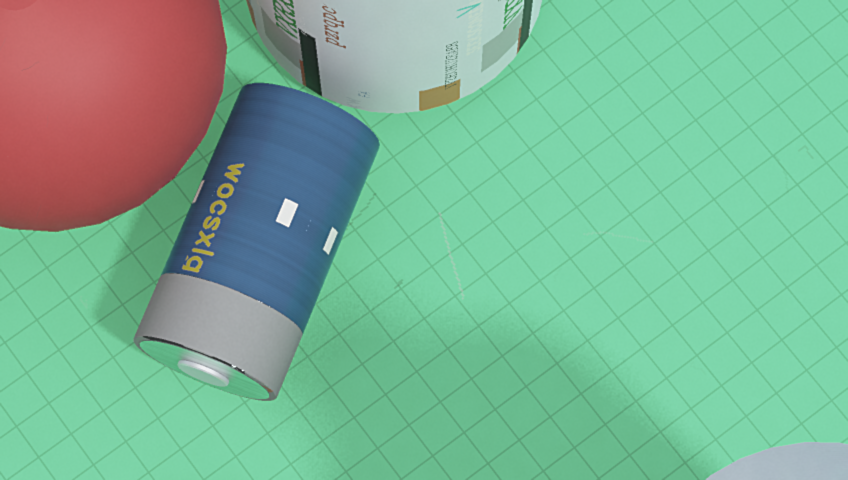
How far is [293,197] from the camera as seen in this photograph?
1.642 ft

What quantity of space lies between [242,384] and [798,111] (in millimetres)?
142

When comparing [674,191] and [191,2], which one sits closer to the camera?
[191,2]

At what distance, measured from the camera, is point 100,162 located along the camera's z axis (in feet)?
1.577

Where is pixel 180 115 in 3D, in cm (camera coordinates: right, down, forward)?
(-5.0, -2.6, 48.8)

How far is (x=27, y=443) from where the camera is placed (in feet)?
1.699

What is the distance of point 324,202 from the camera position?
0.504 meters

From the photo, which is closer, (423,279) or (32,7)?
(32,7)

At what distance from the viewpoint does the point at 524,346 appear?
0.524 metres

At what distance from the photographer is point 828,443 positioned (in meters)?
0.403

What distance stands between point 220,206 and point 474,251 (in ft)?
0.205

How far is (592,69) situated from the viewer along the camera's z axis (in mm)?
543

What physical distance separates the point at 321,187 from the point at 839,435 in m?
0.125

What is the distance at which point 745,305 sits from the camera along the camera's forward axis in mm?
527

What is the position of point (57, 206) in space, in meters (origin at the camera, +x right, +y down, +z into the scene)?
(-0.075, -0.007, 0.488)

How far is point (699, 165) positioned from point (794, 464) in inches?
5.95
